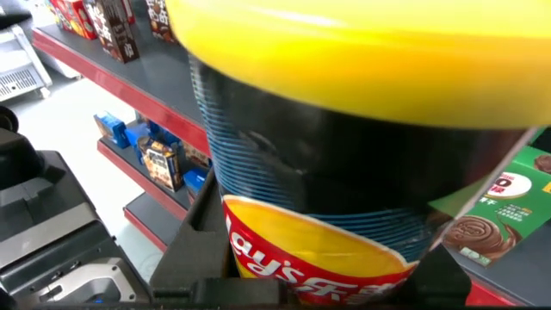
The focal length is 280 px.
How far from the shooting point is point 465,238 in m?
0.295

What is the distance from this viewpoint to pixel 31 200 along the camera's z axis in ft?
1.605

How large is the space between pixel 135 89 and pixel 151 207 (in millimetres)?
867

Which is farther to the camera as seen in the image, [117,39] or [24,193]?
[117,39]

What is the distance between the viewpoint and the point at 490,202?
0.259m

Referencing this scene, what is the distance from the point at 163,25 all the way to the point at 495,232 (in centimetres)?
75.7

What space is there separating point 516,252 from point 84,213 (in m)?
0.623

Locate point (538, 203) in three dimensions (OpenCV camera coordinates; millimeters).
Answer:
(225, 43, 236)

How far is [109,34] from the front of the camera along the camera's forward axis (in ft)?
2.012

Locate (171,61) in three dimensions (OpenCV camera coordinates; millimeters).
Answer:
(-232, -210, 637)

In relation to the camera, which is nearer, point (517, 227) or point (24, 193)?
point (517, 227)

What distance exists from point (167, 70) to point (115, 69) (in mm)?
119

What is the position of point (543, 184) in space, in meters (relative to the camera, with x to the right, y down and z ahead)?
(0.221, 0.025, 0.227)

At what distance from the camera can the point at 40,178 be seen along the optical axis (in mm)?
518

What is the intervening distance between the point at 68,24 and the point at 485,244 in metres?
0.992

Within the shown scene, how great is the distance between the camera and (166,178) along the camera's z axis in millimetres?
877

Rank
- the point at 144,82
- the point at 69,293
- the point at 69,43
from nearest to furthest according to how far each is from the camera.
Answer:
the point at 69,293 → the point at 144,82 → the point at 69,43

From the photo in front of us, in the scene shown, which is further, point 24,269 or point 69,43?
point 69,43

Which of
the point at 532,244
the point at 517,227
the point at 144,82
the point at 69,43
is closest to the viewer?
the point at 517,227

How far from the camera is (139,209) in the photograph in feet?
4.241

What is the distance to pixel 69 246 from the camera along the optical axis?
0.452 meters

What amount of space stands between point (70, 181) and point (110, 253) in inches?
6.57

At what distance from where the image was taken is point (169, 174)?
84.8 cm
